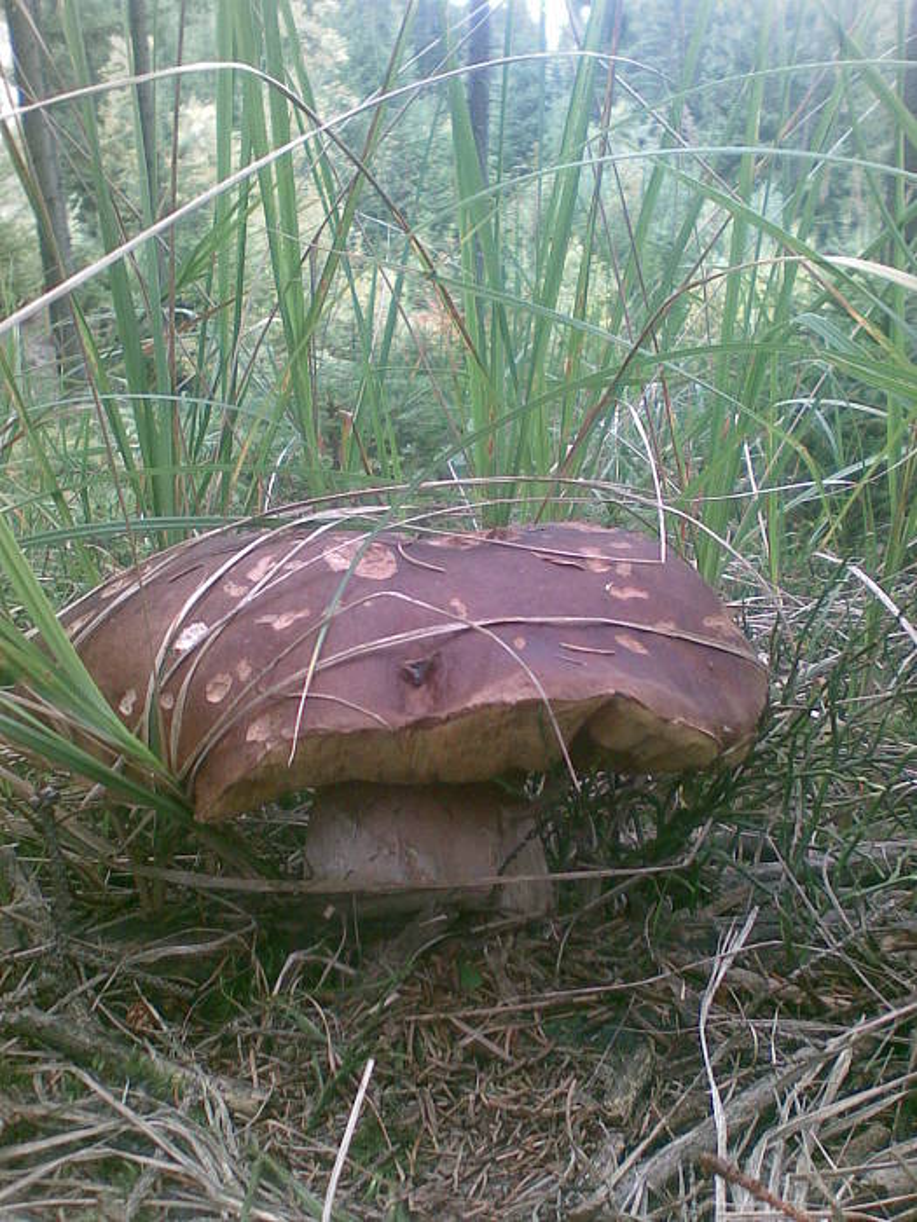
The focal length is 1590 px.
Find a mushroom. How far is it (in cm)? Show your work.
Position in the image: (420, 686)
Edges: (95, 676), (765, 686)
Size in pixels = sqrt((765 - 95)^2 + (686 - 676)^2) = 670 px
Actual size ≈ 17.7 cm
Depth = focal length * actual size / size in pixels = 1590 * 17.7 / 670 = 42.0 cm
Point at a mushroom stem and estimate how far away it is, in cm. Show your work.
Position in the image: (428, 847)
Edges: (308, 831), (545, 863)
Size in pixels = sqrt((545 - 308)^2 + (863 - 831)^2) = 239 px
Actual size ≈ 6.9 cm
Depth = focal length * actual size / size in pixels = 1590 * 6.9 / 239 = 45.9 cm
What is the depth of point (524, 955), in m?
0.459
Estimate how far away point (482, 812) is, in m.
0.464
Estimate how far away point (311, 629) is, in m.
0.412
